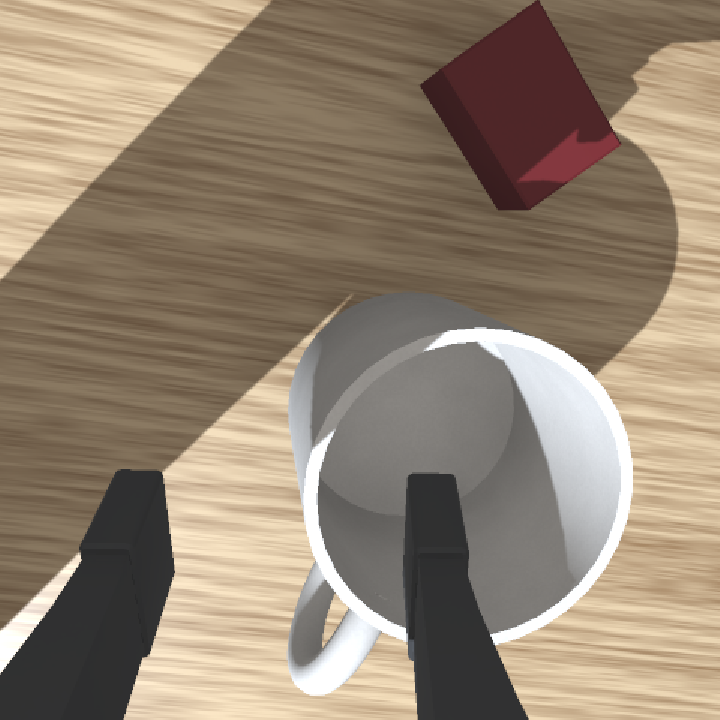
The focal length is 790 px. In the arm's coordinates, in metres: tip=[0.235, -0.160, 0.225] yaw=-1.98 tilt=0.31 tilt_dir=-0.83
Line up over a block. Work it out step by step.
Block: at (521, 111)
Where the gripper would land: (269, 355)
Error right in the image ≈ 0.068 m
Error up in the image ≈ 0.072 m
Image right, in the arm's axes = (cos(yaw), sin(yaw)) = (cos(-1.98), sin(-1.98)) = (-0.398, -0.917)
Image up, in the arm's axes = (-sin(yaw), cos(yaw)) = (0.917, -0.398)
Move = error right × image right + error up × image up = 0.068 × (-0.398, -0.917) + 0.072 × (0.917, -0.398) = (0.039, -0.091) m
New position = tip + move = (0.235, -0.160) + (0.039, -0.091) = (0.274, -0.251) m
Distance to move = √(0.039² + (-0.091)²) = 0.099 m
Lined up already (within 0.02 m)? 0.099 ≥ 0.02, so no
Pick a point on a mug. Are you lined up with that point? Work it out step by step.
Mug: at (462, 422)
Where the gripper would land: (269, 355)
Error right in the image ≈ 0.062 m
Error up in the image ≈ -0.022 m
Image right, in the arm's axes = (cos(yaw), sin(yaw)) = (cos(-1.98), sin(-1.98)) = (-0.398, -0.917)
Image up, in the arm's axes = (-sin(yaw), cos(yaw)) = (0.917, -0.398)
Move = error right × image right + error up × image up = 0.062 × (-0.398, -0.917) + (-0.022) × (0.917, -0.398) = (-0.045, -0.048) m
New position = tip + move = (0.235, -0.160) + (-0.045, -0.048) = (0.190, -0.208) m
Distance to move = √((-0.045)² + (-0.048)²) = 0.066 m
Lined up (within 0.02 m)? 0.066 ≥ 0.02, so no
